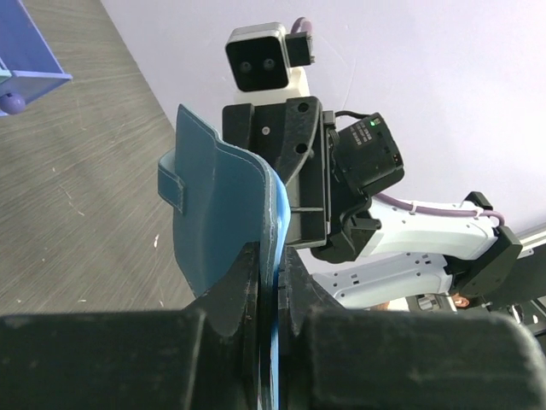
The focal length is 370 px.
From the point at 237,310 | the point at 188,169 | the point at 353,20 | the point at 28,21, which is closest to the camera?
the point at 237,310

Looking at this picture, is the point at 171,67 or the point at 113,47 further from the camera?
the point at 171,67

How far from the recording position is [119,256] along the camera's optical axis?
0.41 metres

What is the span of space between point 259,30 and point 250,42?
0.038 ft

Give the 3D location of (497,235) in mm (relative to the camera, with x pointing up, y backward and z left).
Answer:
(-38, -455, -280)

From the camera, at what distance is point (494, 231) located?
1.495ft

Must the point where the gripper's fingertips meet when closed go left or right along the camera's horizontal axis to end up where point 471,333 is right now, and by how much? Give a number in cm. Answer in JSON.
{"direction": "right", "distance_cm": 2.1}

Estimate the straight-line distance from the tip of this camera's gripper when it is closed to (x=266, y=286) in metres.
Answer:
0.04

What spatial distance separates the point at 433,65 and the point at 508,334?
774mm

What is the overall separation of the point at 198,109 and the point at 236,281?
0.68 meters

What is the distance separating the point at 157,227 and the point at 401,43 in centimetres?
54.8

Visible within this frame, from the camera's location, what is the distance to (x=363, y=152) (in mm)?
321

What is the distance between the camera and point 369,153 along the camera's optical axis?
32.0 cm

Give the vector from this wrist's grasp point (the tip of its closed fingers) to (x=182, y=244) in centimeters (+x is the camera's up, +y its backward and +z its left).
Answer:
(-0.1, -3.0, 4.1)

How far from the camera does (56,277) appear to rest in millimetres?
322

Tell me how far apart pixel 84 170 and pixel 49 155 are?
48 millimetres

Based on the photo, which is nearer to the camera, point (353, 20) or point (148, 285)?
point (148, 285)

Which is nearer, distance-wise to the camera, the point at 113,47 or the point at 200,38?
the point at 113,47

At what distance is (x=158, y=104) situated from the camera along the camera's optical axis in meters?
0.70

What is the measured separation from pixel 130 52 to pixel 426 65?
0.56 metres

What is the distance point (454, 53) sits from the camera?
68.9 centimetres

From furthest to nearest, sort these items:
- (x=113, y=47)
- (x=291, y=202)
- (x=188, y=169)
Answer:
(x=113, y=47) → (x=291, y=202) → (x=188, y=169)

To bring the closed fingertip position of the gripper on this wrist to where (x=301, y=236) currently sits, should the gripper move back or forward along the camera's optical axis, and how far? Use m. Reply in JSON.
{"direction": "forward", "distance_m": 0.097}

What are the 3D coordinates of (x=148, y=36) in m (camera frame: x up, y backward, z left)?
(0.315, -0.686, 0.232)

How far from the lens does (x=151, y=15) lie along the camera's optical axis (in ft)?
2.21

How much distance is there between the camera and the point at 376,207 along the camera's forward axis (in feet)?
1.34

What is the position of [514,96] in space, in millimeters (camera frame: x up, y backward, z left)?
(213, -713, -473)
